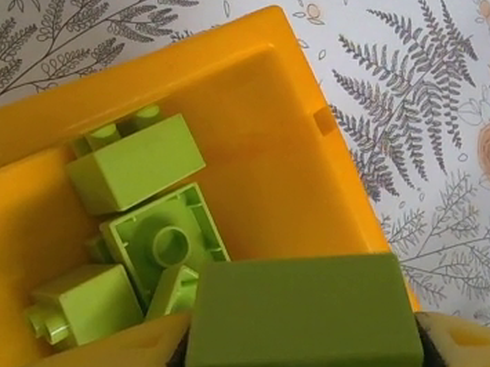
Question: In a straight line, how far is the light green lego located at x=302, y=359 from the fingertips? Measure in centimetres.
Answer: The distance separating the light green lego located at x=302, y=359 from the fingertips is 2.3 centimetres.

